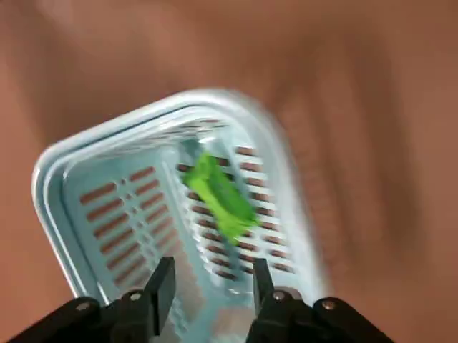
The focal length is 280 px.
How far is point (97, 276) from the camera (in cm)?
26.7
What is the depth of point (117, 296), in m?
0.281
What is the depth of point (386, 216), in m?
0.325
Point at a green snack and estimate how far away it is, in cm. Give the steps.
Pixel: (234, 214)
Endpoints: (195, 165), (245, 231)
Size in the image = √((245 - 195)² + (231 - 165)²) = 83 px
Real size ≈ 10.7 cm
Depth = focal length × real size / size in the image = 280 × 10.7 / 83 = 36.1 cm
